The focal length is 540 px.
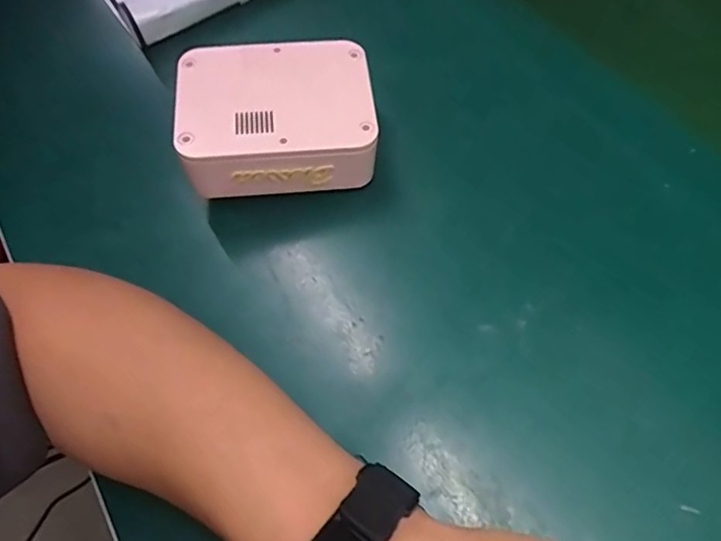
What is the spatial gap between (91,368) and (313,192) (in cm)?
18.2

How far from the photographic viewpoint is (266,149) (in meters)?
0.328

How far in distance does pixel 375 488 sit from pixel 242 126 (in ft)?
0.752

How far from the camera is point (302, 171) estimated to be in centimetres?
34.9

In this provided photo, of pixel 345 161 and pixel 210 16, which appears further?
pixel 210 16

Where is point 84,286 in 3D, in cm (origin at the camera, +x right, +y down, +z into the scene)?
(-14.2, 0.8, 28.0)

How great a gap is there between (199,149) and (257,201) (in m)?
0.058

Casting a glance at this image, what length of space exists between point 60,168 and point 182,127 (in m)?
0.129

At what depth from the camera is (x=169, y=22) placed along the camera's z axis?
17.33 inches

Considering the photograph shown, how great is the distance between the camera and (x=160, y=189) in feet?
1.813

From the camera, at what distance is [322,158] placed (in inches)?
13.40

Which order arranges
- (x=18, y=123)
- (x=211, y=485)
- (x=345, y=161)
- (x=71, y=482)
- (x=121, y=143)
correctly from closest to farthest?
(x=211, y=485)
(x=18, y=123)
(x=345, y=161)
(x=121, y=143)
(x=71, y=482)

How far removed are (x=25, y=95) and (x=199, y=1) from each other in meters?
0.239

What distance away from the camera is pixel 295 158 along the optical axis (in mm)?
335

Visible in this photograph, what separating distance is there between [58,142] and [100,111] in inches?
1.32

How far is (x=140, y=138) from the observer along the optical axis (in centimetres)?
45.1

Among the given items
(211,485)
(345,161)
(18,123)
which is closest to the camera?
(211,485)

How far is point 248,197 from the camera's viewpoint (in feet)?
1.212

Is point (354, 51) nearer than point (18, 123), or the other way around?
point (18, 123)

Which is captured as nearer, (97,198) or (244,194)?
(244,194)

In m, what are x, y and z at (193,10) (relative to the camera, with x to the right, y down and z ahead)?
(-0.138, -0.214, 0.445)

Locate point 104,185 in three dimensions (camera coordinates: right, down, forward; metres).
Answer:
(-0.222, -0.073, 0.468)

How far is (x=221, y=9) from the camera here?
0.463 metres
